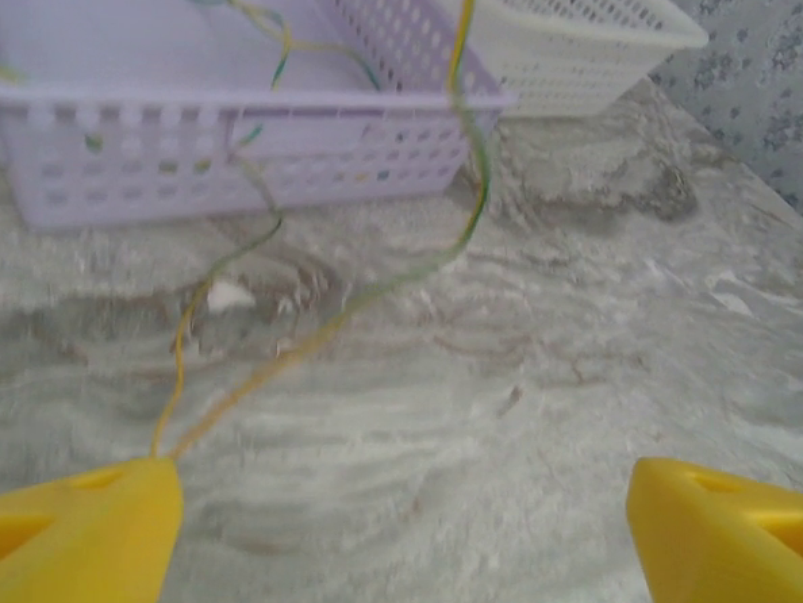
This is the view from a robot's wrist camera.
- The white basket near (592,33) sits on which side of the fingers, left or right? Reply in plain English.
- To grasp the white basket near (592,33), the jaws have to slide right.
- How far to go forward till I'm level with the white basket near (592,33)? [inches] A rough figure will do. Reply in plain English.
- Looking down the gripper's axis, the fingertips are behind the white basket near (592,33) by 12 inches.
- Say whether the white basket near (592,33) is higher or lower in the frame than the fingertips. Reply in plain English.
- In the frame, the white basket near (592,33) appears higher than the fingertips.
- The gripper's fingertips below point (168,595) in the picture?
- No.
